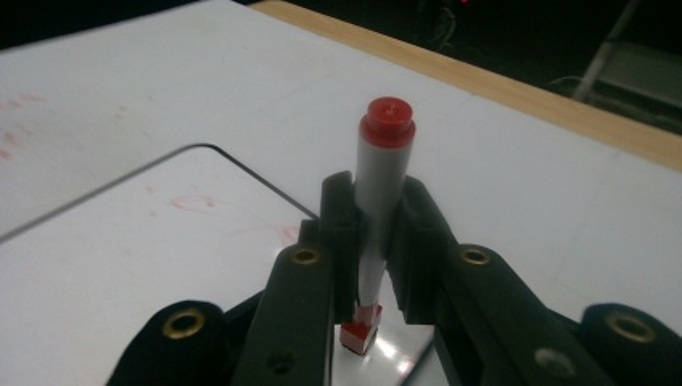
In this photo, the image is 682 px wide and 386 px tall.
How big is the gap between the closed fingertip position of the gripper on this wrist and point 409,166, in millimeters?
140

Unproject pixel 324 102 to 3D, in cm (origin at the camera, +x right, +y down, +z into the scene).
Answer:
(-1.4, -7.8, 30.3)

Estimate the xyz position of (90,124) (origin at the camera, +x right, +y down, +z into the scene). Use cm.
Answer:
(-19.6, -5.3, 27.2)

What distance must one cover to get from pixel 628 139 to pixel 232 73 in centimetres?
36.2

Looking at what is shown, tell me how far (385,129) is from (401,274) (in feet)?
0.11

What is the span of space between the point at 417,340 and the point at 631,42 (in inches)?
58.99

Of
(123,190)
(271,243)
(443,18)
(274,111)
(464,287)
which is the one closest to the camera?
(464,287)

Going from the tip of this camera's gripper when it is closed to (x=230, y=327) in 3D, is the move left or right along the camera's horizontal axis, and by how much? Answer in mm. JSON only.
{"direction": "left", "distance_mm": 30}

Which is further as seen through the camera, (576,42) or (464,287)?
(576,42)

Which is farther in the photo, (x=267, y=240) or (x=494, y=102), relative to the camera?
(x=494, y=102)

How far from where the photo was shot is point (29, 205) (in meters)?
0.21

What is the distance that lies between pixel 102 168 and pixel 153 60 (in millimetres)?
168

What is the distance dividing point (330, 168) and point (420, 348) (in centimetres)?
13.1

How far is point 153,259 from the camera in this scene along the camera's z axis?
0.18m

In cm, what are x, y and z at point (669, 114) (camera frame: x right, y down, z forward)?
(113.9, -26.9, 120.2)

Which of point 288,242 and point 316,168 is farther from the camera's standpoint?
point 316,168

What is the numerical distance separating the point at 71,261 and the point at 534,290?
0.785 ft

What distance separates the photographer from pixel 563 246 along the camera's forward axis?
0.20 meters

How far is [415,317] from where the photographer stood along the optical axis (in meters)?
0.08

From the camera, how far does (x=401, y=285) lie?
0.08 m

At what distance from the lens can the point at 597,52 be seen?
125.9 cm

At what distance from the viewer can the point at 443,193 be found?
22.7 cm

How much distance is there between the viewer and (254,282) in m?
0.17

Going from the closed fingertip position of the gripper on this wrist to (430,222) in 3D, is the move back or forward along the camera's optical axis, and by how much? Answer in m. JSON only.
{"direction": "back", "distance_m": 0.035}

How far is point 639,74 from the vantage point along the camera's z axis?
46.90 inches

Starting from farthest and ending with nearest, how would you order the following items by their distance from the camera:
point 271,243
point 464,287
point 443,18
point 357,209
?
point 443,18 → point 271,243 → point 357,209 → point 464,287

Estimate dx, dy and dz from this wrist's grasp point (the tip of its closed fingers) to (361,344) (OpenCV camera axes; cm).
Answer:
(-0.1, 5.2, 2.1)
